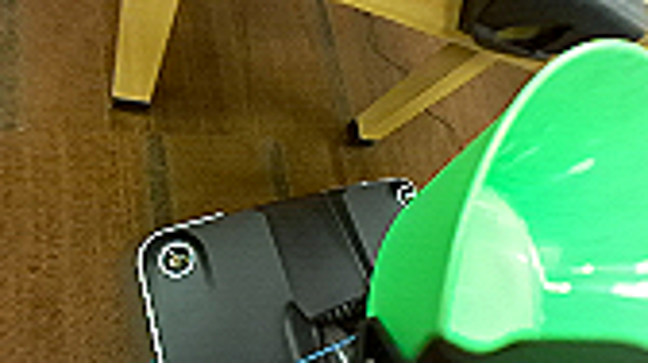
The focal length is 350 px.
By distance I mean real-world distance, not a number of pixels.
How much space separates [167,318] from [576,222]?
21.29 inches

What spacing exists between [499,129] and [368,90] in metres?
1.277

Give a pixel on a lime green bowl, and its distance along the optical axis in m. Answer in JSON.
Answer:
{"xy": [541, 214], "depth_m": 0.185}

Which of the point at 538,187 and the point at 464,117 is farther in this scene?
the point at 464,117

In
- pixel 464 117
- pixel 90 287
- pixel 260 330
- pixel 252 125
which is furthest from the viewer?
pixel 464 117

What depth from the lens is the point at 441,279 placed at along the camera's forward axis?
0.343 ft

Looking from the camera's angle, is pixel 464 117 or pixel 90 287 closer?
pixel 90 287

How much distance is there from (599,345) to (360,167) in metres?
1.129

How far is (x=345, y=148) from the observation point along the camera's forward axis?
1194mm

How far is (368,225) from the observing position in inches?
30.37

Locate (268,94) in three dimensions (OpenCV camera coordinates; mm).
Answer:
(-175, -273, 1097)

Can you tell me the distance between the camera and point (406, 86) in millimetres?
985

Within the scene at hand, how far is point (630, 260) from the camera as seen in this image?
174 millimetres

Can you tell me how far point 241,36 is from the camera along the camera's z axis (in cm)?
111.1

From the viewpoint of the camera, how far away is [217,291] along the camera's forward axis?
0.576 meters

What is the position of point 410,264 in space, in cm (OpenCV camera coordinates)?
(3.1, 2.9, 12.4)

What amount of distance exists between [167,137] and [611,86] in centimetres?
91.8

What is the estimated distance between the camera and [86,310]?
2.358 feet
